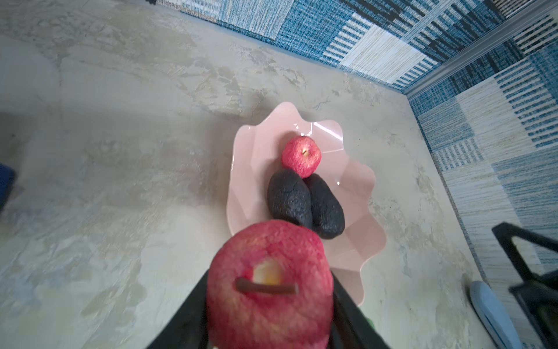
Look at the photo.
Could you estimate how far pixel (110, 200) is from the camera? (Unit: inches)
8.1

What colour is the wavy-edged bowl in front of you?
Pink

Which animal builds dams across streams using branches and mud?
The beaver

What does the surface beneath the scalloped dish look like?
Mottled grey, like stone or concrete

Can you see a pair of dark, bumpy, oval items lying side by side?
Yes, there are two.

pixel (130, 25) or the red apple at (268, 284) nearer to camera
red apple at (268, 284)

